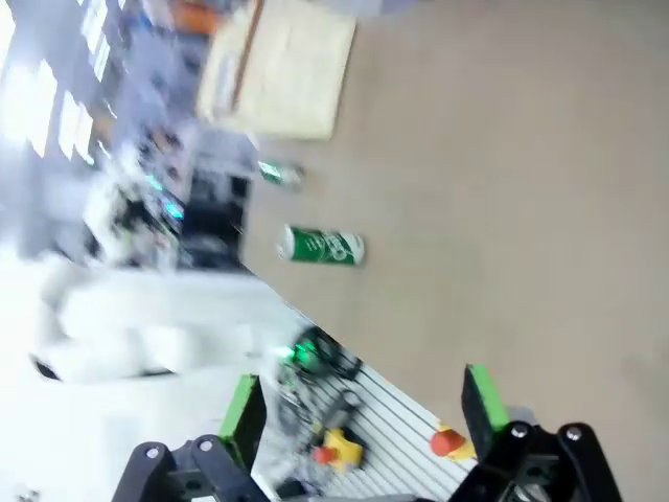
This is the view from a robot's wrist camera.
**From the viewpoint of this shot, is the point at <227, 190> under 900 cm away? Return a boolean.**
True

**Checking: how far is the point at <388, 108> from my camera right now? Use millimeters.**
Somewhere near 574 mm.

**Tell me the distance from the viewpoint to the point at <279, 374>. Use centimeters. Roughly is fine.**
Roughly 93 cm from the viewpoint.

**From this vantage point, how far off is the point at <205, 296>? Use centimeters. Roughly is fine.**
Close to 187 cm.

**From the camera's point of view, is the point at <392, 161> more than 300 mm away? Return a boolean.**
True

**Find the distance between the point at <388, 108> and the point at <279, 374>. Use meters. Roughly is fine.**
That's roughly 0.68 m.

